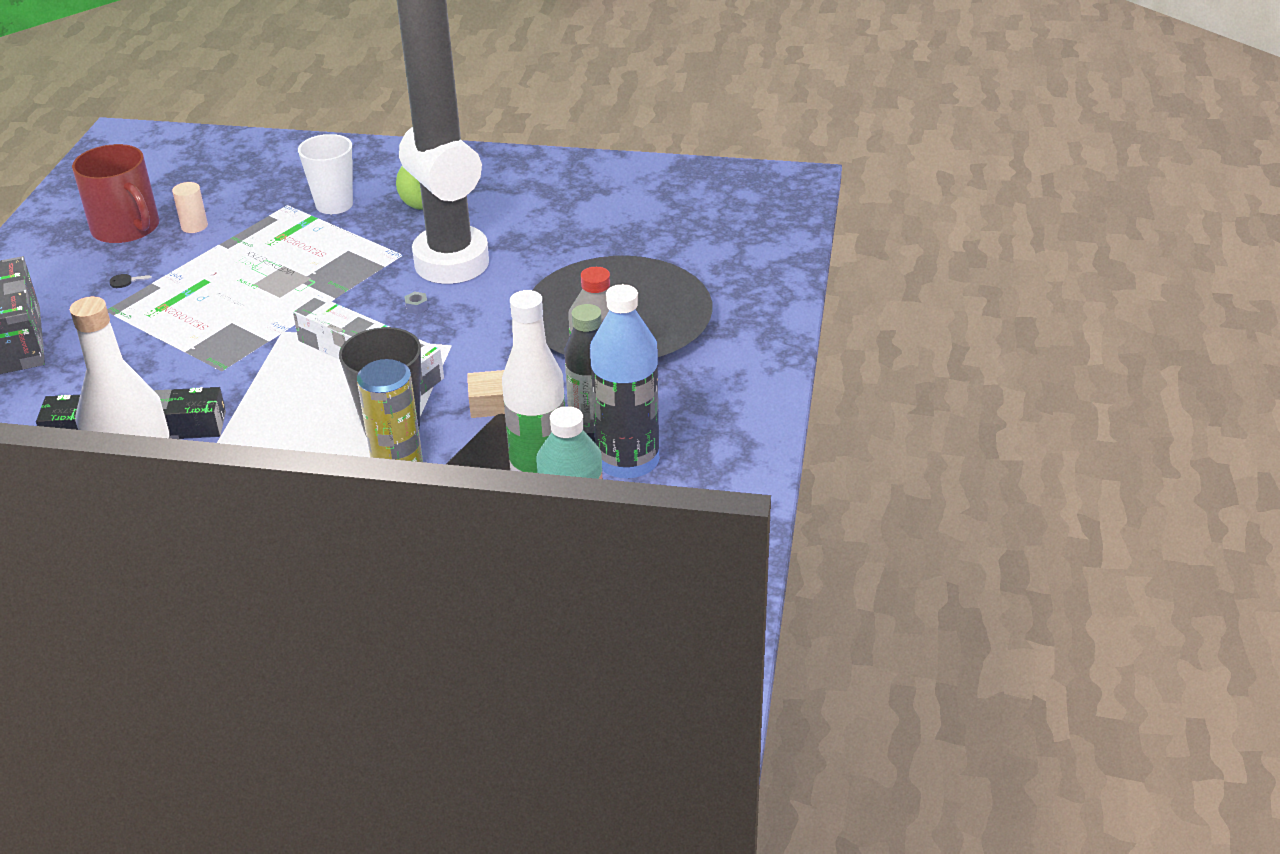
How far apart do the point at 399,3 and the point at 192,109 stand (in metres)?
2.27

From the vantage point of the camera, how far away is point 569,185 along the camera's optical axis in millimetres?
2092

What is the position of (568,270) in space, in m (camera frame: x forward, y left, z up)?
(1.899, 0.087, 0.189)

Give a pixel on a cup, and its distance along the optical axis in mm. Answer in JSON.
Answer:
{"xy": [329, 171], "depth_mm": 2000}

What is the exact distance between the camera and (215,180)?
83.58 inches

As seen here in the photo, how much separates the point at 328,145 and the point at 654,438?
28.00 inches

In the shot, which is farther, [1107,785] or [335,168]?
[1107,785]

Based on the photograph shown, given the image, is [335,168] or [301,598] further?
[335,168]

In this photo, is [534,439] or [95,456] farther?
[534,439]

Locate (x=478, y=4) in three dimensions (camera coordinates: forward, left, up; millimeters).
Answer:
(4248, 437, 1144)

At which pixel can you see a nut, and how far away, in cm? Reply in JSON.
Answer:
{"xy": [416, 302], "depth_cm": 186.1}

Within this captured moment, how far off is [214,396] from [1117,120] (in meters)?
2.62

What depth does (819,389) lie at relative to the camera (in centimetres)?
289.6

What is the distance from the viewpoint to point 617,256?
191.8cm

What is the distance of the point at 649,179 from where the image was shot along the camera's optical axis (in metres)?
2.10

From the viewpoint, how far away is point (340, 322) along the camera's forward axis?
178.1 centimetres

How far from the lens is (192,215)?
200.4 cm

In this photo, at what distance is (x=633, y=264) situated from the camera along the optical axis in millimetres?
1910

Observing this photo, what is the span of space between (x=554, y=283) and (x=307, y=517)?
90.9 centimetres
